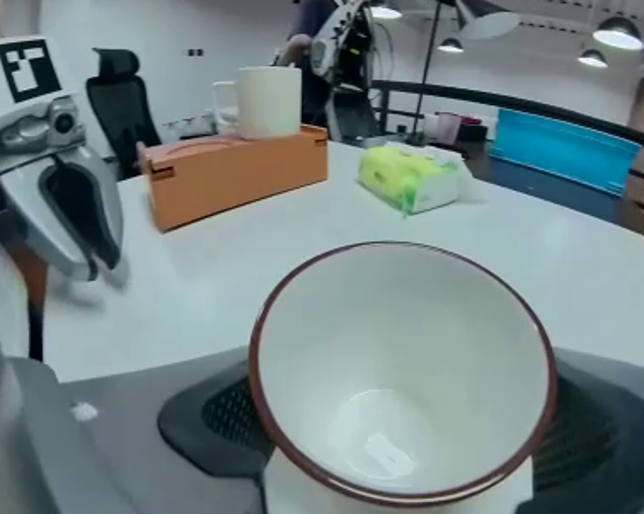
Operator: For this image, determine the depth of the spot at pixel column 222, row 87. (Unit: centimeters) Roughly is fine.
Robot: Roughly 33 cm.
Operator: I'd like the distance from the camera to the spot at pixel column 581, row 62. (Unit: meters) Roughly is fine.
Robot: Roughly 2.24 m.
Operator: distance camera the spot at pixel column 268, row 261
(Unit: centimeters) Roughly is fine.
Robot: Roughly 24 cm.
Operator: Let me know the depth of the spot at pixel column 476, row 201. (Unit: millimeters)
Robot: Roughly 334 mm.
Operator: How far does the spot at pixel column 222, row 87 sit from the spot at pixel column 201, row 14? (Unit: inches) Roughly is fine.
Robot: Roughly 159 in.
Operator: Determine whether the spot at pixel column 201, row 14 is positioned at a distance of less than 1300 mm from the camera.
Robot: No.
